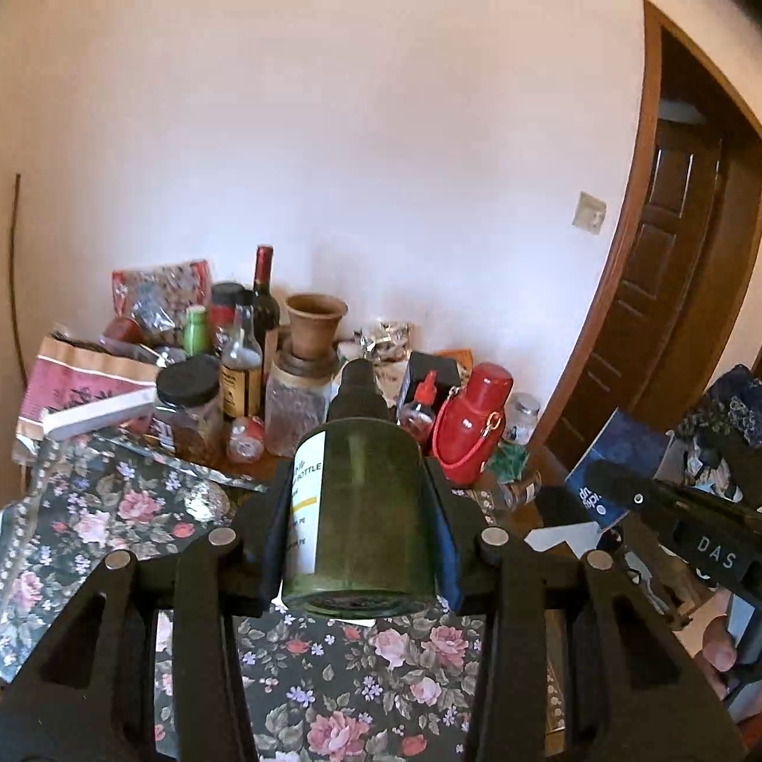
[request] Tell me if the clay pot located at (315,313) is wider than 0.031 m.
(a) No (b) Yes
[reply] b
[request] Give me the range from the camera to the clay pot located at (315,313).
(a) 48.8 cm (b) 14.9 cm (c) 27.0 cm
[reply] a
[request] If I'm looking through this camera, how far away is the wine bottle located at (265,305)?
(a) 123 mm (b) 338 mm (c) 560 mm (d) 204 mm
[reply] c
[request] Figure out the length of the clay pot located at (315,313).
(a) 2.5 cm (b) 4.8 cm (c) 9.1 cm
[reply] c
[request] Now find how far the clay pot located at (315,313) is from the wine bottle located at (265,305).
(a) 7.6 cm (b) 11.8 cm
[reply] b
